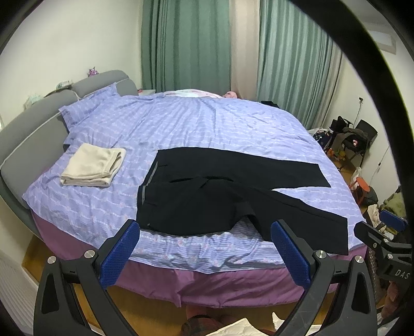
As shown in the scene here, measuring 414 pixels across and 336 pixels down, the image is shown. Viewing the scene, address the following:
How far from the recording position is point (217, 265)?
402mm

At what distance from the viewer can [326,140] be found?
1.939 m

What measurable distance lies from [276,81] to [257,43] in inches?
26.96

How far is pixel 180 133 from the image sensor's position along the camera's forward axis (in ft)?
2.996

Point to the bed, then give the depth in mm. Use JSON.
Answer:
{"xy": [207, 124], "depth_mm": 1027}

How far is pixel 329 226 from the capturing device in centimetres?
47.4

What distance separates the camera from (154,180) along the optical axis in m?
0.630

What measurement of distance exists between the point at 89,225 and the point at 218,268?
1.506 feet

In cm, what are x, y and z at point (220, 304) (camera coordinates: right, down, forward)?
(5.8, 46.4, 43.7)

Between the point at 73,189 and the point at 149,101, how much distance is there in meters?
1.110

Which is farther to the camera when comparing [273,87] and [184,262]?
[273,87]

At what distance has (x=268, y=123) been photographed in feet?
3.798

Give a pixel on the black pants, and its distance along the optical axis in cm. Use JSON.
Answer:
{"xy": [233, 196], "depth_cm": 54.6}

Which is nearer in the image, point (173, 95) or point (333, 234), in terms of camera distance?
point (333, 234)

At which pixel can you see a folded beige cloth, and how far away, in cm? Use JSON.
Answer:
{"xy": [93, 168], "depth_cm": 59.8}

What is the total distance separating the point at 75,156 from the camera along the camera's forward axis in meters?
0.621

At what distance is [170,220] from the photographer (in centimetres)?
48.2

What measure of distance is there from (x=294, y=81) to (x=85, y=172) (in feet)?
9.046

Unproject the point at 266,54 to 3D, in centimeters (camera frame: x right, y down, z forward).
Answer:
(89.7, -176.5, 172.0)

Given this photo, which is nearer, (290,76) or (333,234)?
(333,234)
